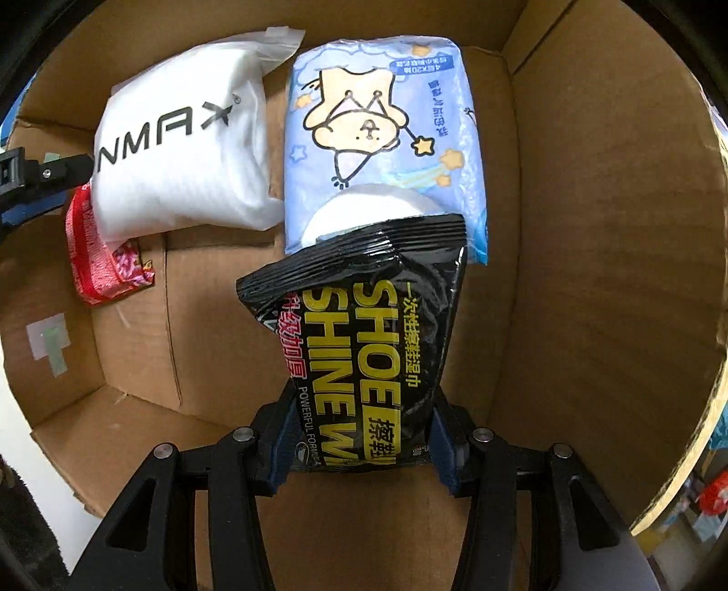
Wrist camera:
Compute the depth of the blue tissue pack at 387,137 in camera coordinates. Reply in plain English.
In this image, the depth of the blue tissue pack at 387,137 is roughly 7.9 centimeters.
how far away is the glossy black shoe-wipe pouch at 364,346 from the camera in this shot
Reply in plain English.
Measured from the camera, the glossy black shoe-wipe pouch at 364,346 is 8.7 centimeters away.
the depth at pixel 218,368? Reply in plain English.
The range from the camera to pixel 218,368 is 14.7 centimeters.
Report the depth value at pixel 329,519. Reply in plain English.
The range from the camera to pixel 329,519 is 10.5 centimeters.
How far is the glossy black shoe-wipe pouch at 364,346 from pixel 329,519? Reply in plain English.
Between the glossy black shoe-wipe pouch at 364,346 and pixel 329,519, the distance is 9.2 centimeters.
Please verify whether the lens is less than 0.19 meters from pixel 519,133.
Yes
